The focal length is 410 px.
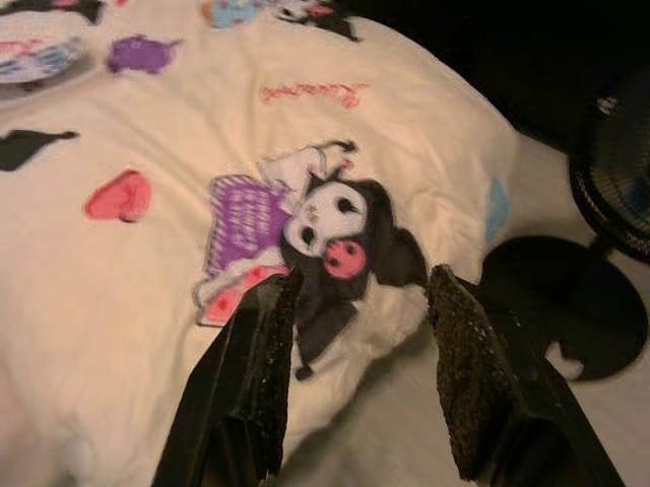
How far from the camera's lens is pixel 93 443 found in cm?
31.5

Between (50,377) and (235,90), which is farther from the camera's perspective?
(235,90)

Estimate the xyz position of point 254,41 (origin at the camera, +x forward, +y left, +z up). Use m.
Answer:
(0.633, 0.108, 0.301)

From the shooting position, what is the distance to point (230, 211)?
422 mm

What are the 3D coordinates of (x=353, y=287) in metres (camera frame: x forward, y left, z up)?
(0.397, -0.028, -0.048)

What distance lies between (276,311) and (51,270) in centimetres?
39.6

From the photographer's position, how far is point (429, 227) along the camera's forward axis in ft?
1.493

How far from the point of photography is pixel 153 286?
1.227ft

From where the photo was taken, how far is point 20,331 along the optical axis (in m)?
0.368

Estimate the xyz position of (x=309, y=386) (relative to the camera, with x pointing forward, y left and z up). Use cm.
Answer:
(37.9, 1.4, -13.6)

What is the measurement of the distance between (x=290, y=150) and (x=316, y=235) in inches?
4.80

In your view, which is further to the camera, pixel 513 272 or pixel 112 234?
pixel 513 272

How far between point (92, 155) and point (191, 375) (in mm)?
493

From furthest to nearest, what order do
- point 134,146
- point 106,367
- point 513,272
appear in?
point 513,272 > point 134,146 > point 106,367

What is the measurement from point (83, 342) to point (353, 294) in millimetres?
239

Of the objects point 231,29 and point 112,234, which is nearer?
point 112,234

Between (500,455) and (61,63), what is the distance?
2.426ft

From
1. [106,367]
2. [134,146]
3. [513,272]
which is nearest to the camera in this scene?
[106,367]

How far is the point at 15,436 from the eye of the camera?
0.348 metres

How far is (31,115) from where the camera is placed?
539 mm

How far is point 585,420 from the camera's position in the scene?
0.066 metres

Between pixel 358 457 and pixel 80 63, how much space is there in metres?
0.810

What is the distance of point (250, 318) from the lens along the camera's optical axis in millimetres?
84
